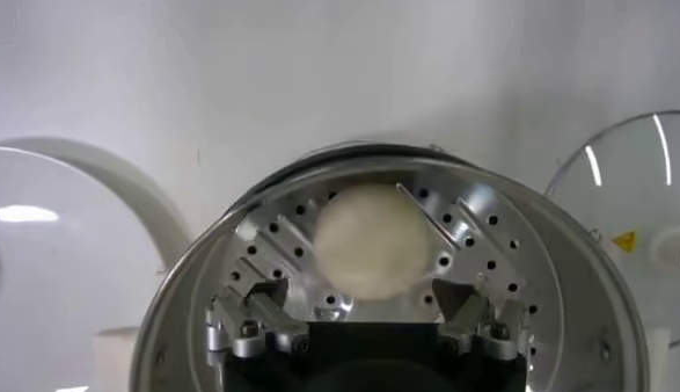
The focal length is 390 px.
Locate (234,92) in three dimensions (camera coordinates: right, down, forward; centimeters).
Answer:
(-10.7, -10.5, 39.0)

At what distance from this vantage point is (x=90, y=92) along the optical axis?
38.2cm

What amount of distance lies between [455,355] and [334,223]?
0.384ft

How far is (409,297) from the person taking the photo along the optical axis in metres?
0.279

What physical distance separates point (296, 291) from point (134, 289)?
232 millimetres

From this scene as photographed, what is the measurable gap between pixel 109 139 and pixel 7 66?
0.367 feet

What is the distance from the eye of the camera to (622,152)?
424mm

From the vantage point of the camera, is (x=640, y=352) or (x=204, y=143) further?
(x=204, y=143)

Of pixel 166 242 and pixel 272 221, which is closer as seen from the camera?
pixel 272 221

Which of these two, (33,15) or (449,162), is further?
(33,15)

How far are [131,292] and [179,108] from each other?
0.203m

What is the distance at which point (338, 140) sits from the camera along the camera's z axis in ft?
1.327

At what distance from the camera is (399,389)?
0.420 feet

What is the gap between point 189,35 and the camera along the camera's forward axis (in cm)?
37.8

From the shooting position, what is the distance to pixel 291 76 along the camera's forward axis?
0.390 m

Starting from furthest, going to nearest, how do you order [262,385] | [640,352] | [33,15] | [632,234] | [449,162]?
[632,234]
[33,15]
[640,352]
[449,162]
[262,385]

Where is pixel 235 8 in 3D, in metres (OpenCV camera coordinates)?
(-0.102, -0.182, 0.375)

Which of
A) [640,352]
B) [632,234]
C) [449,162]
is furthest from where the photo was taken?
[632,234]

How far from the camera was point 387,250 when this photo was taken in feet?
0.777

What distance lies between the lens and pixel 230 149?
1.312 ft

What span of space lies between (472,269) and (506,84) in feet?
0.752

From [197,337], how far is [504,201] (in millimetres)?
243

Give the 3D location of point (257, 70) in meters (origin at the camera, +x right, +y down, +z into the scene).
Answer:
(-0.084, -0.126, 0.387)
